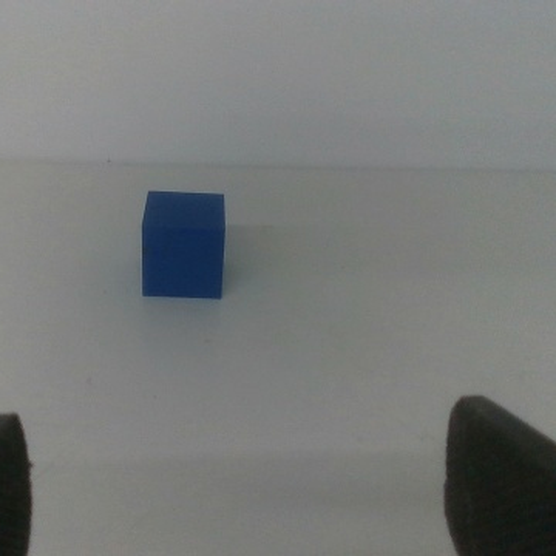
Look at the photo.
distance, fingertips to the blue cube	12 in
